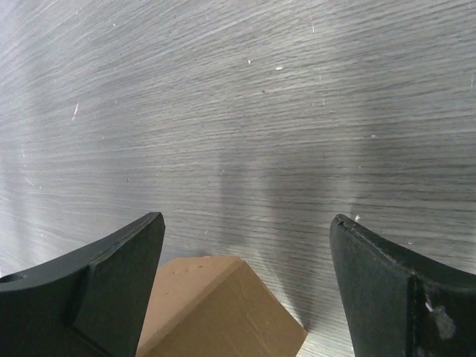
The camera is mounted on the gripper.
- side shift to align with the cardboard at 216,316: Left by 14 millimetres
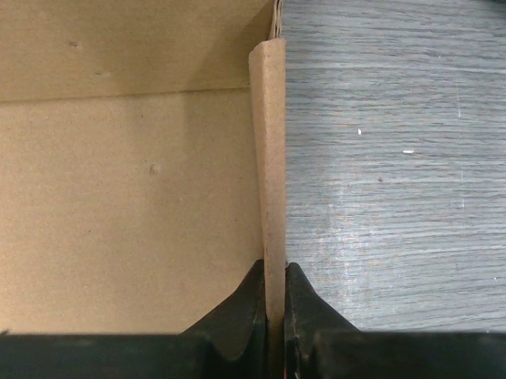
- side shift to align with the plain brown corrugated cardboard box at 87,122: Left by 64 millimetres
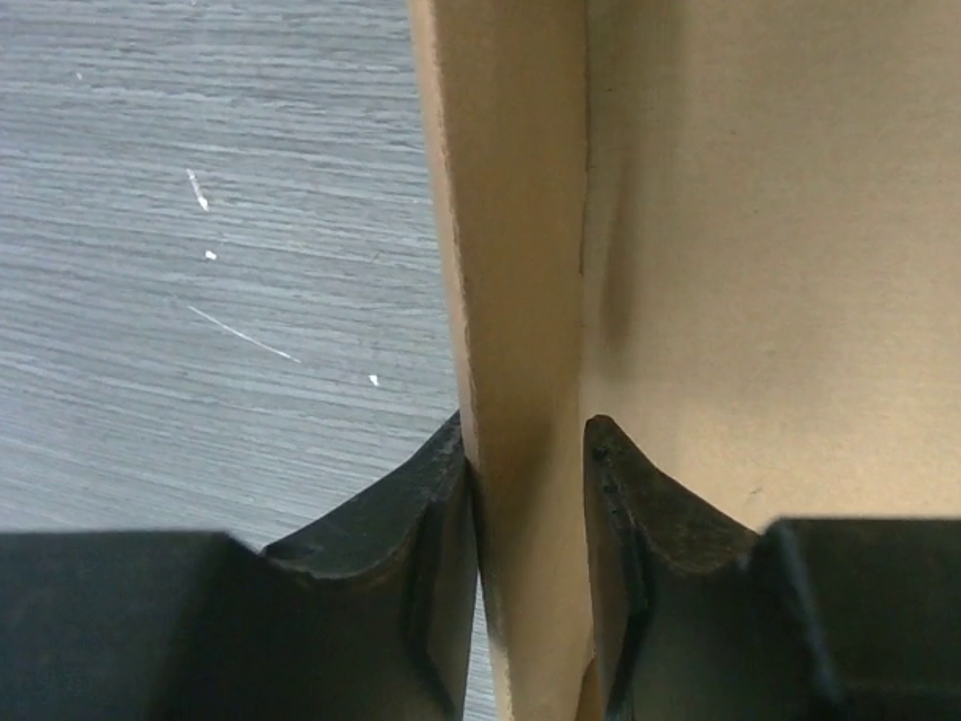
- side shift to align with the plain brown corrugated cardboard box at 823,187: Right by 59 millimetres
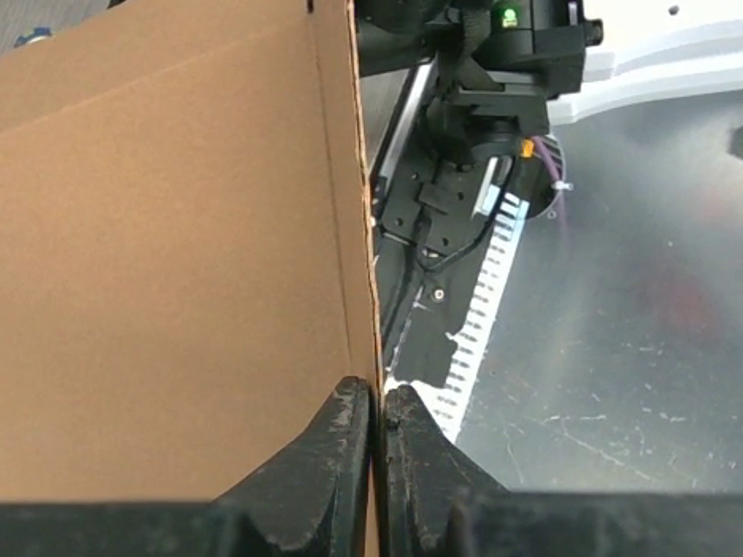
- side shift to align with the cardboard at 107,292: Left by 81 millimetres
